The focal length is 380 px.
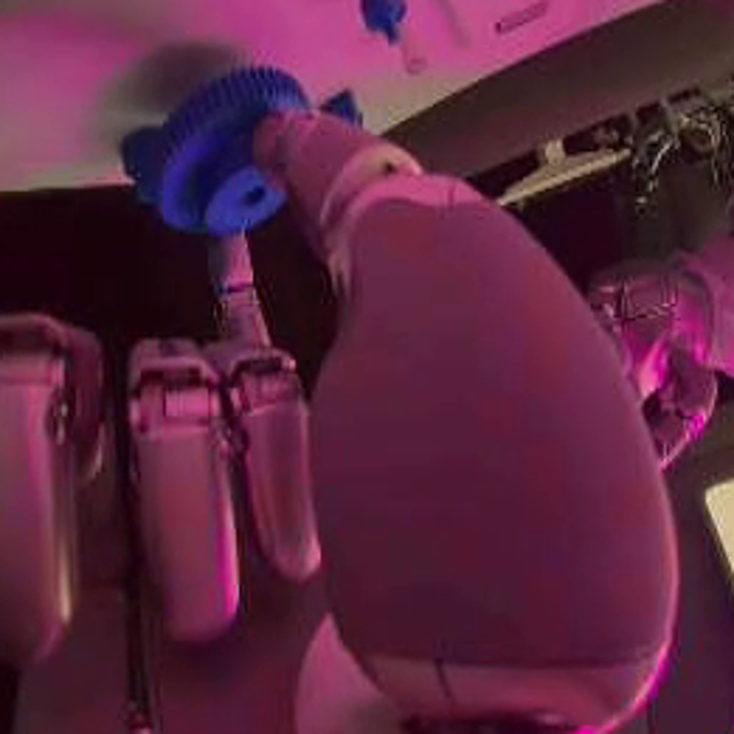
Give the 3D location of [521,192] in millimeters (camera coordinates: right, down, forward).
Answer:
(636, -547, 1404)

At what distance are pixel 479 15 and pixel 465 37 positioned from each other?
0.074 feet

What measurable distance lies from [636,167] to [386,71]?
4.979 feet

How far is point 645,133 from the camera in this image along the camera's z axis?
1.042 m

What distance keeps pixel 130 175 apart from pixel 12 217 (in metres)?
0.060

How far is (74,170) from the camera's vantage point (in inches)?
4.69

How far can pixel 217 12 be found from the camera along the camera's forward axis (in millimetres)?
83

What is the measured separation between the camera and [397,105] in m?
0.202

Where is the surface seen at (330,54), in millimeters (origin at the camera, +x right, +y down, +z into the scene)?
(-13, -97, 127)

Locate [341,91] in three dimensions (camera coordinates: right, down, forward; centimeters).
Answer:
(-1.1, -10.5, 16.0)

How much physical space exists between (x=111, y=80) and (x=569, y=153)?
1623 millimetres

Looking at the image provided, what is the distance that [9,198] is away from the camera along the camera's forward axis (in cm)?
10.7

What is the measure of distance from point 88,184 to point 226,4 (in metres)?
0.104

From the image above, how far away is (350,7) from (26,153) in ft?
0.406

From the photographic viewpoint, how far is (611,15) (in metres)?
0.146

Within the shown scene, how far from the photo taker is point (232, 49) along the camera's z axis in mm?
101

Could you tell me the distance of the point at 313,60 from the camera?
128 mm

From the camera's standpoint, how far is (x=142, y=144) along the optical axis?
0.389ft
